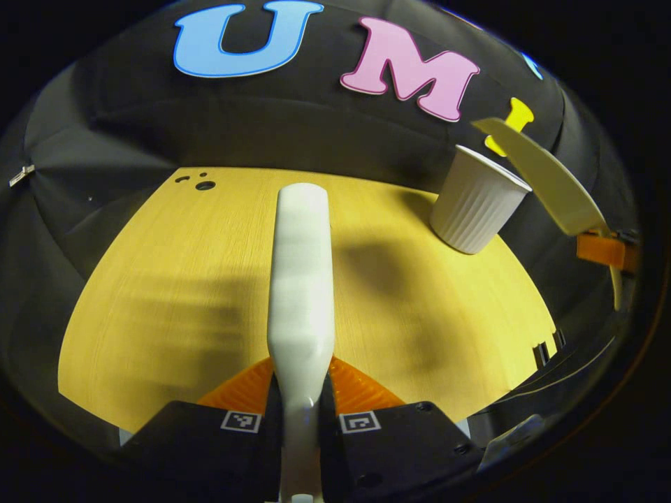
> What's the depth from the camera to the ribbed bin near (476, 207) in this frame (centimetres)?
43.1 centimetres.
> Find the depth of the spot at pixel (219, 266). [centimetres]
32.6 centimetres.
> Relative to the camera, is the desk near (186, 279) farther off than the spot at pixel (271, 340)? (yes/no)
Yes.
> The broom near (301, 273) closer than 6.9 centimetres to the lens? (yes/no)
No.
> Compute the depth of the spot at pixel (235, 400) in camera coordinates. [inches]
2.9 inches.
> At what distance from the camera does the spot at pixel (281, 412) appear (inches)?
3.0 inches.
